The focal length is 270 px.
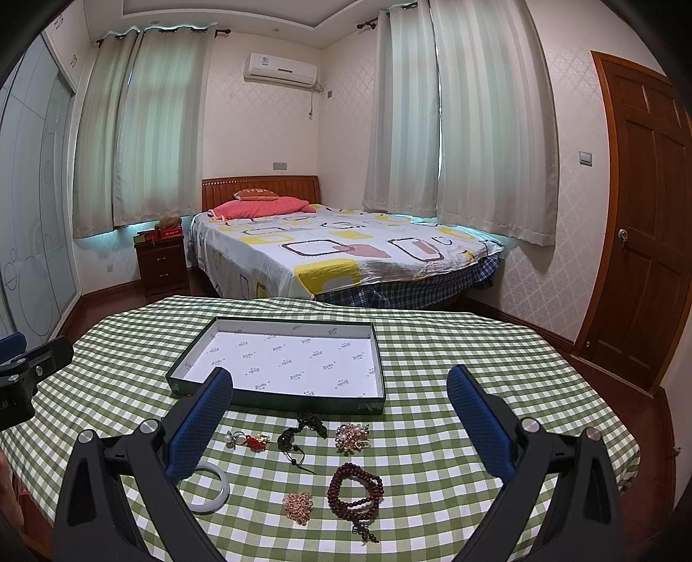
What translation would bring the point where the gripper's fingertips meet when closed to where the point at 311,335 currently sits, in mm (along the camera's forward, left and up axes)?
(391, 53, -41)

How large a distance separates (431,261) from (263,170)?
88.72 inches

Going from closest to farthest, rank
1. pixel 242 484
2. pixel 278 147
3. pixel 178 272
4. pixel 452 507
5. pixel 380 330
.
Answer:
pixel 452 507, pixel 242 484, pixel 380 330, pixel 178 272, pixel 278 147

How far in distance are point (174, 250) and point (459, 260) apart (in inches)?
83.32

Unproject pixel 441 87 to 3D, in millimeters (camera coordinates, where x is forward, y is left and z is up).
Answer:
(1404, -781, 1570)

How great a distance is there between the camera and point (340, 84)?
7.368 feet

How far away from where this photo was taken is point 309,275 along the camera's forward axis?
0.73m

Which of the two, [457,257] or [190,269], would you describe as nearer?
[457,257]

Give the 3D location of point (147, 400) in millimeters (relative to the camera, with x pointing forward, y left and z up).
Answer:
(314, 300, -165)

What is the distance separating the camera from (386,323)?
565 mm

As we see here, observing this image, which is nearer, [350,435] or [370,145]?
[350,435]

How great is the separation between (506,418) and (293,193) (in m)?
3.03

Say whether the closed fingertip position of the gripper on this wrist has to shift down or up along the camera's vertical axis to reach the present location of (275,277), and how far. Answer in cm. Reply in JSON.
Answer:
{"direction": "up", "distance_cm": 9.5}

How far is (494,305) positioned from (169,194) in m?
2.85

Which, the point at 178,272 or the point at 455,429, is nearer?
the point at 455,429

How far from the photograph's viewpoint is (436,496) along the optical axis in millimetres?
210

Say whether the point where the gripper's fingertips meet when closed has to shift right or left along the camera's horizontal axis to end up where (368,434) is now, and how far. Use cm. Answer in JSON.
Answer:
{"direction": "right", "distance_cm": 3.7}

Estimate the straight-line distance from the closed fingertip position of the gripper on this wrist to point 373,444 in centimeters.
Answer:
22.1

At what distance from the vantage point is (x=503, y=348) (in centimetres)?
47.8

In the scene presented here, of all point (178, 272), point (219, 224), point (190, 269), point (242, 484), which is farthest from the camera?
point (190, 269)

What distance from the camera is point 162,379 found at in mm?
367

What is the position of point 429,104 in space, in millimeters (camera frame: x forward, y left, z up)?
(1498, -684, 1422)

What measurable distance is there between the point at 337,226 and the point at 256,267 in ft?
2.43

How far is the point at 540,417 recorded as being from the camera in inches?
11.35

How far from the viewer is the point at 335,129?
98.54 inches

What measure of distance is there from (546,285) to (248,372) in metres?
1.70

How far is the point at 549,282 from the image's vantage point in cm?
125.1
